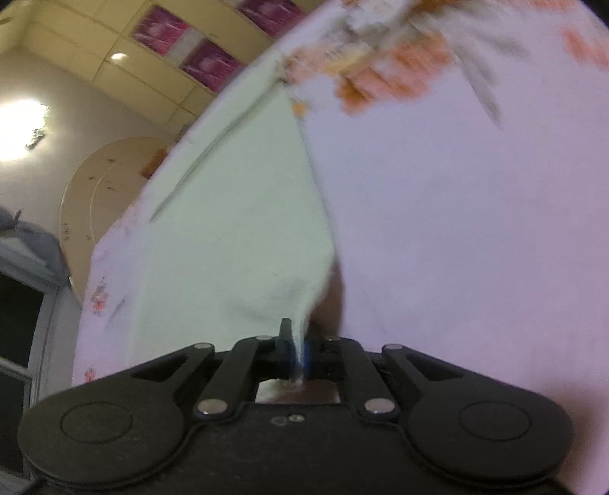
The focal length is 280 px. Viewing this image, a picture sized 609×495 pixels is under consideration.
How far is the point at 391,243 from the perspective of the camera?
0.469 ft

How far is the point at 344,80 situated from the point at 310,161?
107mm

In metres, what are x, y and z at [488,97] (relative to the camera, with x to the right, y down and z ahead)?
(0.117, -0.102, 0.126)

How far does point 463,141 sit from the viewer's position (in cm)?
13.2

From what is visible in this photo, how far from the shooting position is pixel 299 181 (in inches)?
8.36

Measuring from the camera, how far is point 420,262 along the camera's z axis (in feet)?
0.420

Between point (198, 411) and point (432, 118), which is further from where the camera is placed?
point (432, 118)

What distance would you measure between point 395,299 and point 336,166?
111mm

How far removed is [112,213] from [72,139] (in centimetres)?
78.3

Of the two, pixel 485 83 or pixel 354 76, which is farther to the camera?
pixel 354 76

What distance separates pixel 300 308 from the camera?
148 mm

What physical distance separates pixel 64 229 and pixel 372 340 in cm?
168.1

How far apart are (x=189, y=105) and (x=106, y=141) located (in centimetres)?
91.2

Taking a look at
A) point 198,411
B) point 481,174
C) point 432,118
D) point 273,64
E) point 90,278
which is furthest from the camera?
point 90,278

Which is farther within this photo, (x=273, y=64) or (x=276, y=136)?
(x=273, y=64)

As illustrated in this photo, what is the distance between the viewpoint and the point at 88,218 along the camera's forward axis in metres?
1.305

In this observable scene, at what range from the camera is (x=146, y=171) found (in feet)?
6.020

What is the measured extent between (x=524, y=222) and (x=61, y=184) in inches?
80.27

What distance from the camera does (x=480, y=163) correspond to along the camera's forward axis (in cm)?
12.1

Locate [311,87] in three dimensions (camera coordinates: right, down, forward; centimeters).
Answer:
(1.4, -19.8, 28.1)

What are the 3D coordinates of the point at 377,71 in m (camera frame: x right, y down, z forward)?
(0.070, -0.173, 0.211)

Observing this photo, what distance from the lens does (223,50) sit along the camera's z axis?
6.363ft

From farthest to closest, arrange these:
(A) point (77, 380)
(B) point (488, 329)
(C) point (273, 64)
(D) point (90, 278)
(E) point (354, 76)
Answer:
(D) point (90, 278) → (A) point (77, 380) → (C) point (273, 64) → (E) point (354, 76) → (B) point (488, 329)
